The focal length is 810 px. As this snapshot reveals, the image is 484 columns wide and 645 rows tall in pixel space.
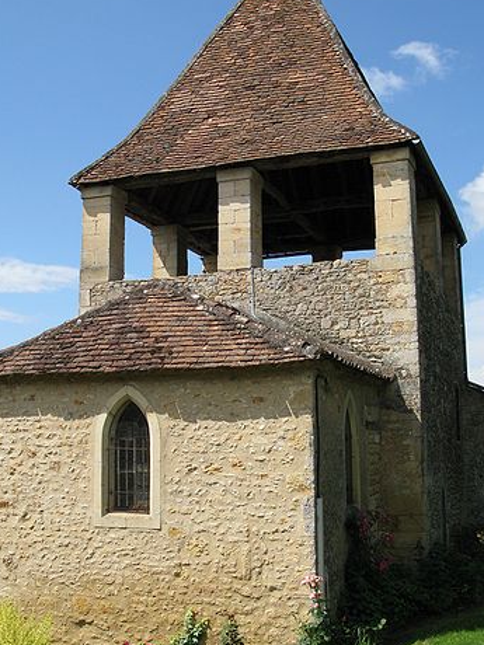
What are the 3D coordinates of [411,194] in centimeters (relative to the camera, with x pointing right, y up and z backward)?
(245, 185, -1163)

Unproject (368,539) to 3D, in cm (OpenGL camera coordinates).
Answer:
(154, -264, -1001)

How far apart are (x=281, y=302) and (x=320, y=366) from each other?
3.30 meters

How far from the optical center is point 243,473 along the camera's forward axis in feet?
28.6

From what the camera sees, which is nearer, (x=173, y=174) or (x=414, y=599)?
(x=414, y=599)

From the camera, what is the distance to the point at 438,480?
40.5 feet

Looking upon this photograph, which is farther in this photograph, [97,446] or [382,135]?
[382,135]

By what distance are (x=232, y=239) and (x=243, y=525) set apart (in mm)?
4829

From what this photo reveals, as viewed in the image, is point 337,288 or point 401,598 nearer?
point 401,598

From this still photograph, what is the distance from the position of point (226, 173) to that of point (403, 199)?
2668 mm

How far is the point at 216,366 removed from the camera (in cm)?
877

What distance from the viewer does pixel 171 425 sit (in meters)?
9.05

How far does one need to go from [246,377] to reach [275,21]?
8.16 metres

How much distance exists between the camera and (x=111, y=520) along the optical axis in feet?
29.9

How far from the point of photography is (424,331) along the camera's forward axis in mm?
11919

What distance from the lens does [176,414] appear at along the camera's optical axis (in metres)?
9.04

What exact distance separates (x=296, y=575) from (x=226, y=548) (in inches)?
31.3

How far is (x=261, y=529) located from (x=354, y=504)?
2019 millimetres

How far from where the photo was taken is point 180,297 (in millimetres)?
10337

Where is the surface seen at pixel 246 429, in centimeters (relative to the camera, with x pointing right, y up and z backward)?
(5, -115, -879)

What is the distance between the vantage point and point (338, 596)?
29.6 feet
